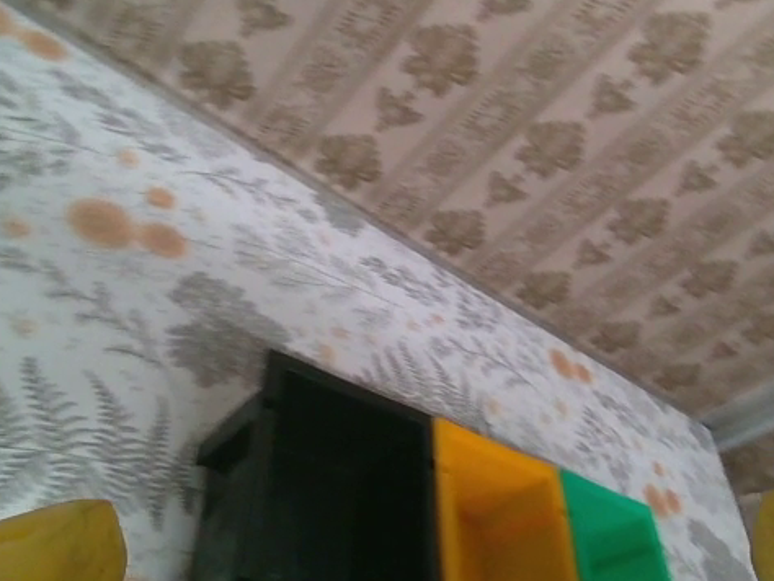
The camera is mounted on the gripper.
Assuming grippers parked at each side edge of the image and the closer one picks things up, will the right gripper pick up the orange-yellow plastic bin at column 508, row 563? yes
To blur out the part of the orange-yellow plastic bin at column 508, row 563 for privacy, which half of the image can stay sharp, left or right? left
